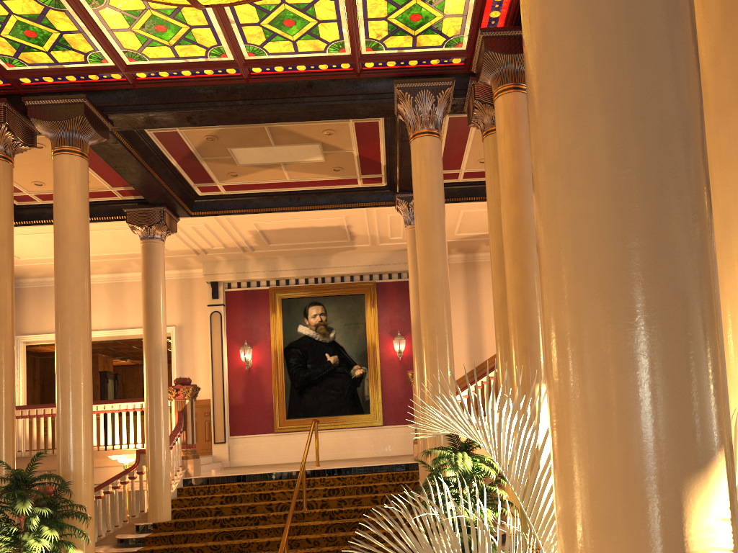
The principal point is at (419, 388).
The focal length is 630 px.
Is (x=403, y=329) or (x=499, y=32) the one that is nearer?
(x=499, y=32)

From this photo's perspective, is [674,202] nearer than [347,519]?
Yes

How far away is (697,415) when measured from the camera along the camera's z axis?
1.13 metres

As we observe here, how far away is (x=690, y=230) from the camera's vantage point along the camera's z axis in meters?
1.16

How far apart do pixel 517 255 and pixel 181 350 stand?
439 inches

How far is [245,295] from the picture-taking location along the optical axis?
48.9 ft

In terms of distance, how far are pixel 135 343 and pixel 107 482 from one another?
7.28 meters

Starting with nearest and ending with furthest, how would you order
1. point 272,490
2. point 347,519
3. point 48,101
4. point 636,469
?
point 636,469
point 48,101
point 347,519
point 272,490

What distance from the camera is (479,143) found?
30.0 ft

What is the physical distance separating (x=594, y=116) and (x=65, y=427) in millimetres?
6804

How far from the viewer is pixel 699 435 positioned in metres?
1.12

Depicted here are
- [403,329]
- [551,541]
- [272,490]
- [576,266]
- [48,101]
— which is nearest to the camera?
[576,266]

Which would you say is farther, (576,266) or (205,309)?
(205,309)

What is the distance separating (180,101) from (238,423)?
8.72 metres

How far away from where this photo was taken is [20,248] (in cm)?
1275

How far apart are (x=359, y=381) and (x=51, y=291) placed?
25.4 ft

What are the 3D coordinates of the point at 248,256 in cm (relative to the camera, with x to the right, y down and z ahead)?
(-394, -301, 1436)

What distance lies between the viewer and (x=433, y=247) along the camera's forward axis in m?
6.85

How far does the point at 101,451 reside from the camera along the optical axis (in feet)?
36.0

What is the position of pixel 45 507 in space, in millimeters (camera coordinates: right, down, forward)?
(-3390, 1089, 5716)

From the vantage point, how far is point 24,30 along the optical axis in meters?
6.05

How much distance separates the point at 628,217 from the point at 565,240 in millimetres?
124

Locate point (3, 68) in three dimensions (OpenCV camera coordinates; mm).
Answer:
(-4413, -3367, 6601)
